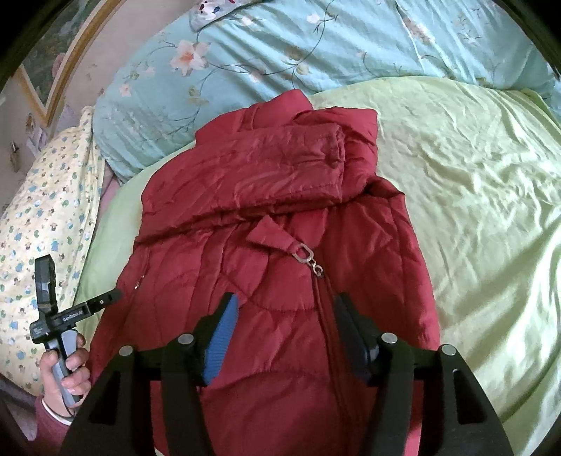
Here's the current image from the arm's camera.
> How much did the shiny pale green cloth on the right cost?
I can't tell what the cloth cost from a photo.
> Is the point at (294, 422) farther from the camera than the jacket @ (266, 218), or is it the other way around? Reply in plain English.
From the camera's viewpoint, the farther of the point at (294, 422) and the jacket @ (266, 218) is the jacket @ (266, 218).
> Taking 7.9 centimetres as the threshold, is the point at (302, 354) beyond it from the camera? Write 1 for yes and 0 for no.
1
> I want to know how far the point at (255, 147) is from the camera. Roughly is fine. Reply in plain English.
The z-distance from the camera to the point at (255, 147) is 27 centimetres.
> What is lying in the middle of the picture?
It is a dark red padded garment that looks like a folded puffer jacket.
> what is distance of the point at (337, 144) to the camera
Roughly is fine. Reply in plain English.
The camera's distance to the point at (337, 144) comes out to 24 centimetres.
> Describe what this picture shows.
A dark red padded garment lies on shiny pale green bedding in front of light blue floral fabric, with black gripper jaws at the bottom and a hand holding a black device on the left.
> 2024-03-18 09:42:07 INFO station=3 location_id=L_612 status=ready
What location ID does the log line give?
L_612
